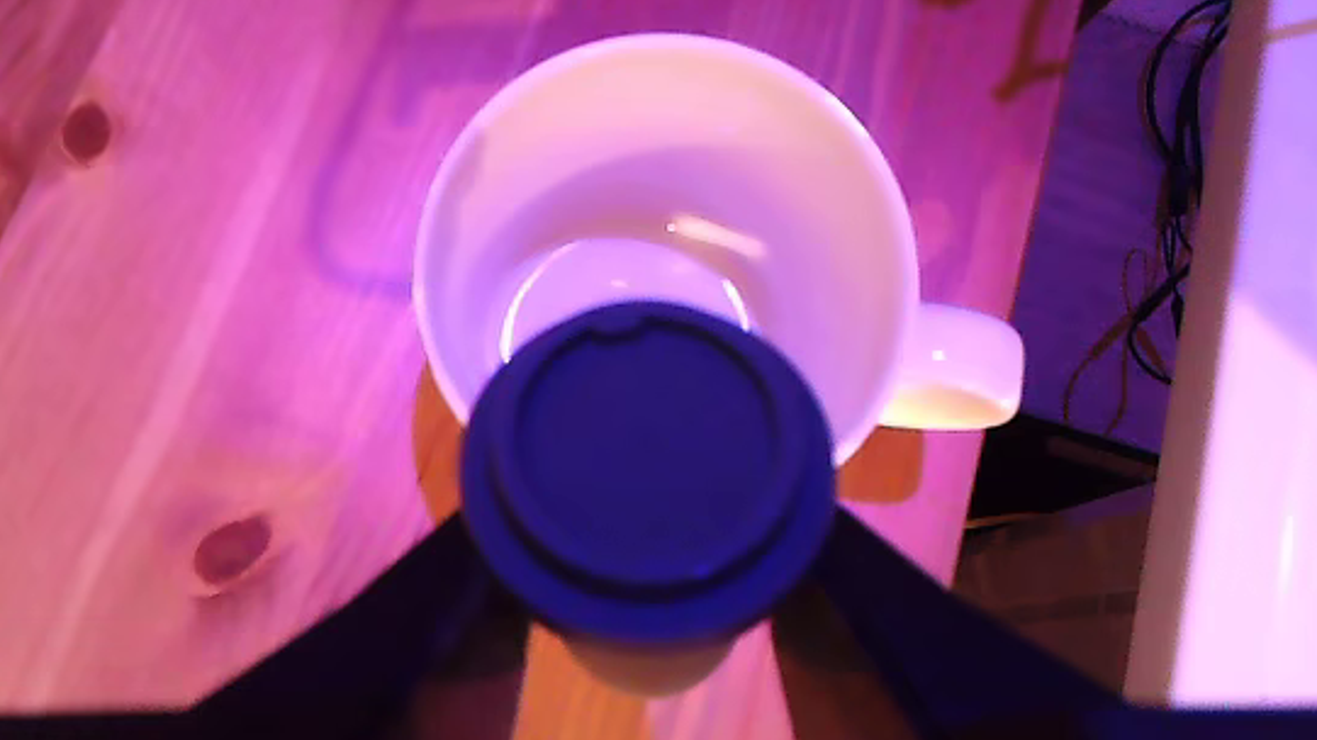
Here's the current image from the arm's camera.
For my lab report, what is the width of the dark blue round coffee capsule?
Approximately 3 cm.

From the camera's point of view, is the table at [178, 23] or the dark blue round coffee capsule farther away?
The table.

Next, the distance between the dark blue round coffee capsule at [648, 473] and the table.
Approximately 22 cm.

